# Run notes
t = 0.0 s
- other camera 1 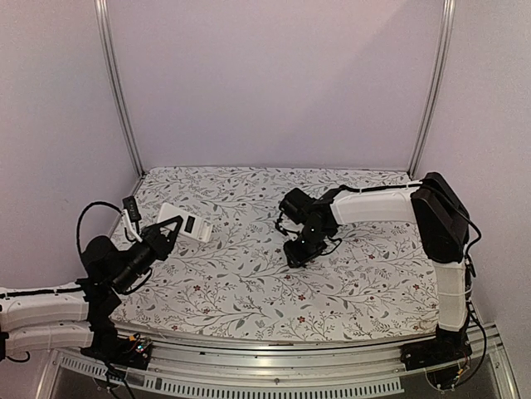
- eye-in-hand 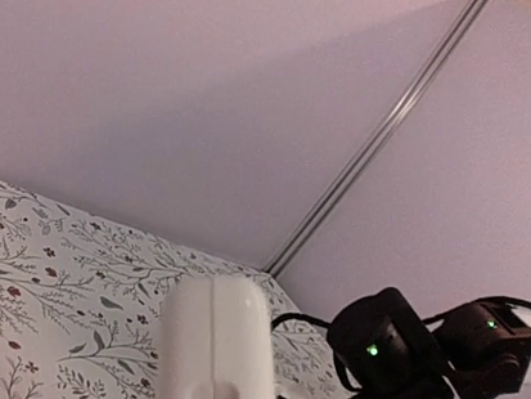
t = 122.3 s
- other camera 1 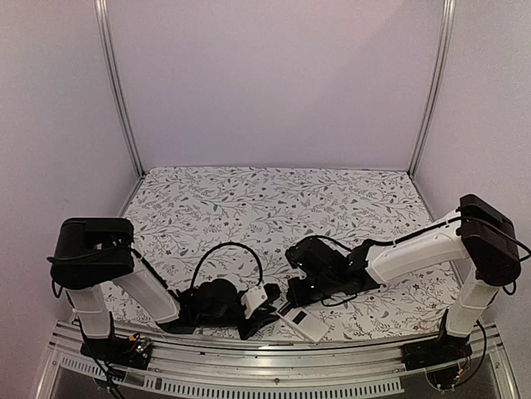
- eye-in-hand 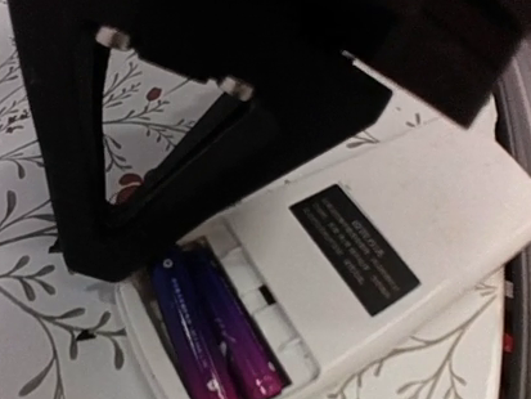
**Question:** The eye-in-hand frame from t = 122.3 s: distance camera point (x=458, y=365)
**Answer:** 112 mm

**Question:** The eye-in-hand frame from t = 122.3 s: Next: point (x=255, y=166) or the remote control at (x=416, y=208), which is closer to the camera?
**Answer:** point (x=255, y=166)

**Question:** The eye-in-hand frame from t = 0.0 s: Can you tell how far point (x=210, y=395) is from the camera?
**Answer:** 54 mm

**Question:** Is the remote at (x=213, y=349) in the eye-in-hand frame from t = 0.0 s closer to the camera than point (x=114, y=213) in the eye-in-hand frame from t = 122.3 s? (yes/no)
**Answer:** yes

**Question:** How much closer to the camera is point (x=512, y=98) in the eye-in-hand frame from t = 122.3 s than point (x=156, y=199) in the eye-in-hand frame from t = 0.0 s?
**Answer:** 552 mm

